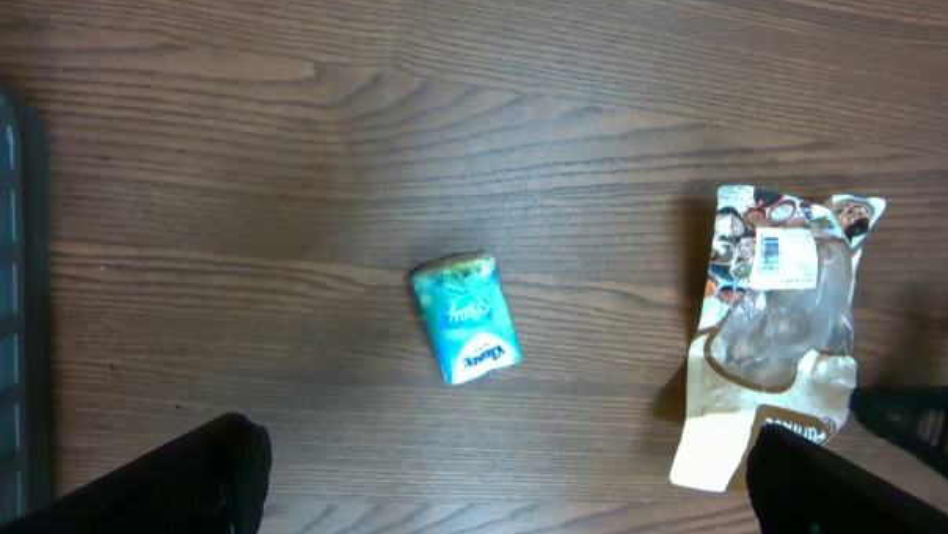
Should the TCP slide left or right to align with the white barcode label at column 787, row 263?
Right
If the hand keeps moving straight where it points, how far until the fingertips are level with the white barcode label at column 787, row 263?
Approx. 219 millimeters
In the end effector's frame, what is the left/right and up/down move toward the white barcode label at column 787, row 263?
179 millimeters right, then 67 millimeters down
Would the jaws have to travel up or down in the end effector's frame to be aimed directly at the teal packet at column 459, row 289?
Down
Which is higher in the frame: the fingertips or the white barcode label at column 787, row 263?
The white barcode label at column 787, row 263
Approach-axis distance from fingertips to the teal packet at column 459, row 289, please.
Approx. 201 millimeters
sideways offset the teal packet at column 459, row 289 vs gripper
28 millimeters left
